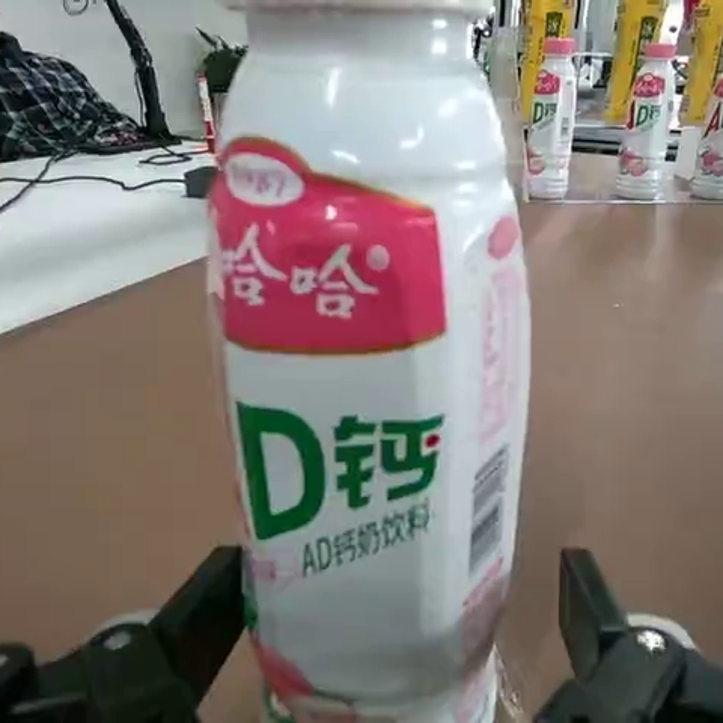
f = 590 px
Which horizontal and vertical shift centers the end effector on the slim white plastic drink bottle at [366, 282]? In centimeters, please. Roughly is fine.

Left: 0 cm, then up: 7 cm

